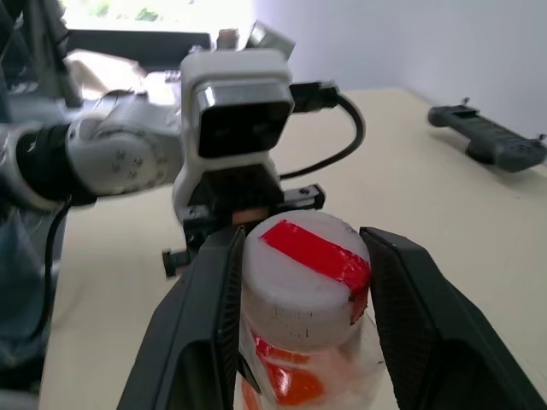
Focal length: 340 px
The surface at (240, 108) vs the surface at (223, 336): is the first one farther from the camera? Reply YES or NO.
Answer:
YES.
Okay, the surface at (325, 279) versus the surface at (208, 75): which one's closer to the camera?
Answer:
The surface at (325, 279).
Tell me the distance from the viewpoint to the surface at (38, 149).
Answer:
9.7 inches.
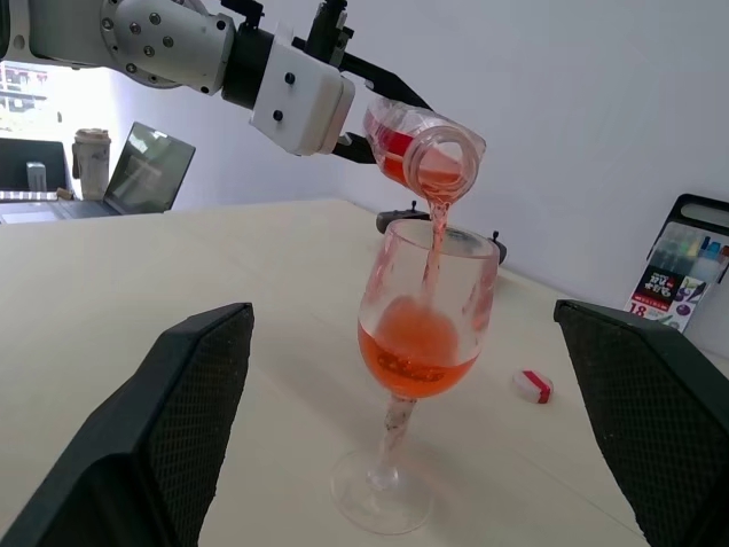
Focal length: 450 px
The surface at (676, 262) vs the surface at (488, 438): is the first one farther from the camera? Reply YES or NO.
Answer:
YES.
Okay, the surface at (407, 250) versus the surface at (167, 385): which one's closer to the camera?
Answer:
The surface at (167, 385).
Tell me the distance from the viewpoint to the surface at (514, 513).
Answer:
11.3 inches.
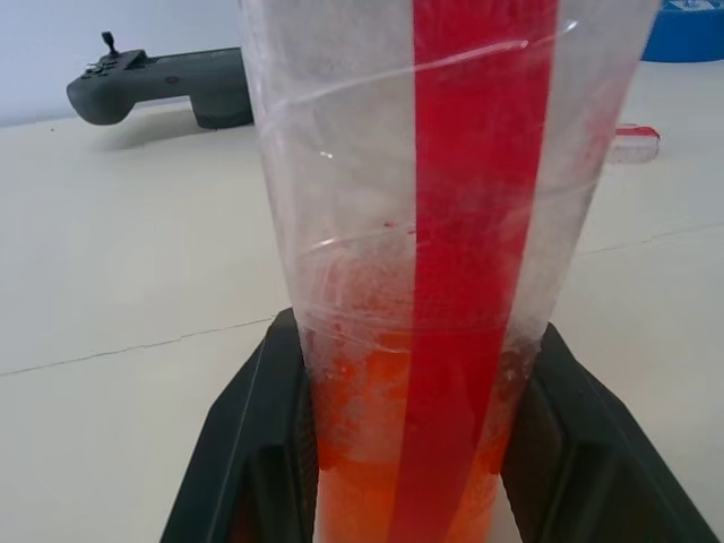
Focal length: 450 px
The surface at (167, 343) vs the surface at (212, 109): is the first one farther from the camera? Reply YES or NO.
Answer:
NO.
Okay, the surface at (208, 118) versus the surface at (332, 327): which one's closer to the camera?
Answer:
The surface at (332, 327).
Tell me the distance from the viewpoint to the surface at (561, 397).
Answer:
2.4 inches.
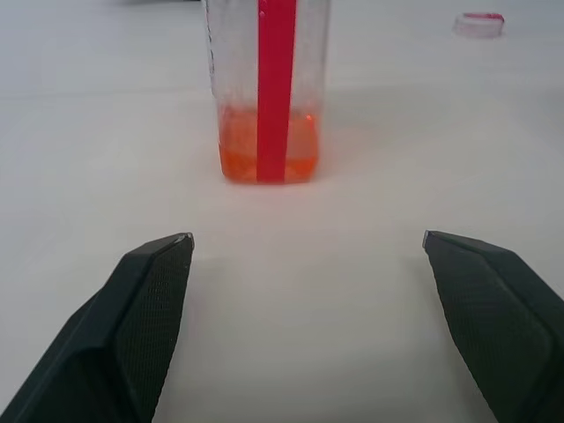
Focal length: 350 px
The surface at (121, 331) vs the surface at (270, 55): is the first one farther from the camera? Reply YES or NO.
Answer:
NO.
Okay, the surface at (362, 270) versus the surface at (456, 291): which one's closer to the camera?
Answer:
The surface at (456, 291).
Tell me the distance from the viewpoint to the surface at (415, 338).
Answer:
3.7 inches.
